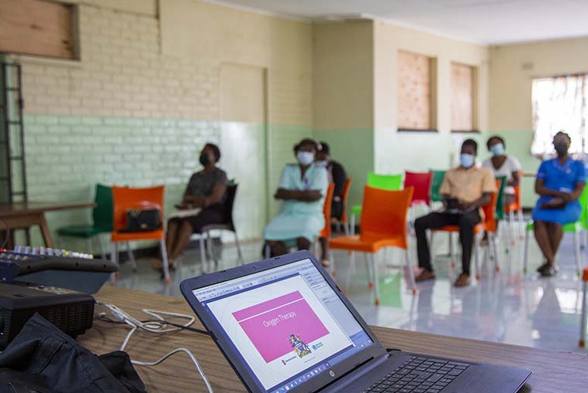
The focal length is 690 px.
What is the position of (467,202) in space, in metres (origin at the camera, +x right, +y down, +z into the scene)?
(1.47, 0.05, 5.80)

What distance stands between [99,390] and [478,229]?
517 cm

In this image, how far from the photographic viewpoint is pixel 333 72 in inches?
358

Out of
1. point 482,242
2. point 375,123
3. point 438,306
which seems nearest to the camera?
point 438,306

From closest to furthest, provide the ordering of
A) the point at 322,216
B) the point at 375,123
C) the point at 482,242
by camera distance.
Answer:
the point at 322,216, the point at 482,242, the point at 375,123

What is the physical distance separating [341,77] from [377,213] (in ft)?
13.7

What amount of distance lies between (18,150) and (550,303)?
15.1ft

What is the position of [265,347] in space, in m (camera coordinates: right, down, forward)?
(-0.05, 0.25, 1.13)

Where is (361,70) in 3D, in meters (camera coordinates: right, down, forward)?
(0.87, -1.62, 8.87)

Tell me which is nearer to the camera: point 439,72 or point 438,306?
point 438,306

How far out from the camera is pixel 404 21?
9.17m

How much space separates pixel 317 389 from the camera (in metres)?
1.14

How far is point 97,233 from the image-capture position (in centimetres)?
587

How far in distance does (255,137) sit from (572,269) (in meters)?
4.01

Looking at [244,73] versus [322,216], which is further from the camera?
[244,73]

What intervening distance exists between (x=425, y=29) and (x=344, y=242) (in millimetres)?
5655

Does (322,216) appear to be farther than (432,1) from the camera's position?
No

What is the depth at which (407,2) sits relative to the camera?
7.92m

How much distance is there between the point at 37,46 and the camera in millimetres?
6225

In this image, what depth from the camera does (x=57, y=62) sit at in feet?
20.7

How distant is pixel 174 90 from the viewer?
24.3ft

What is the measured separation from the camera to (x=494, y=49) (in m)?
11.5

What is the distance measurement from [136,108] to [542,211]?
4050 mm
